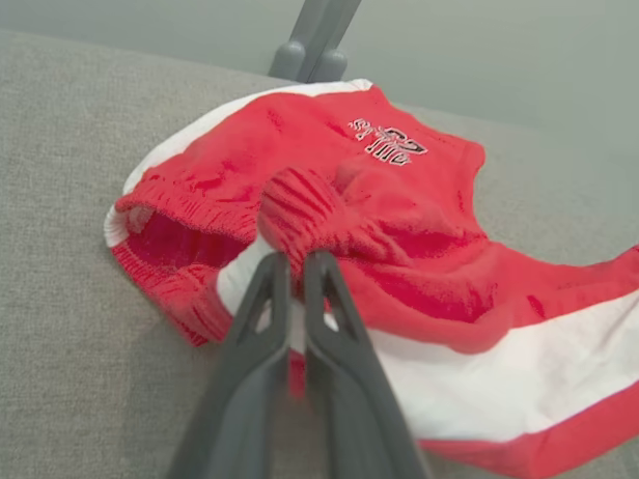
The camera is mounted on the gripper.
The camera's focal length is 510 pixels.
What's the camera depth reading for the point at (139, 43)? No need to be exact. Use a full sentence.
From the viewpoint of this photo, the point at (139, 43) is 24 inches away.

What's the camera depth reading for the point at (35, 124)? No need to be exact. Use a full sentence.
From the viewpoint of this photo, the point at (35, 124) is 10 inches away.

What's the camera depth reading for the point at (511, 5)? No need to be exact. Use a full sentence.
From the viewpoint of this photo, the point at (511, 5) is 28 inches away.

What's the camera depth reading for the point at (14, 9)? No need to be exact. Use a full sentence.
From the viewpoint of this photo, the point at (14, 9) is 21 inches away.

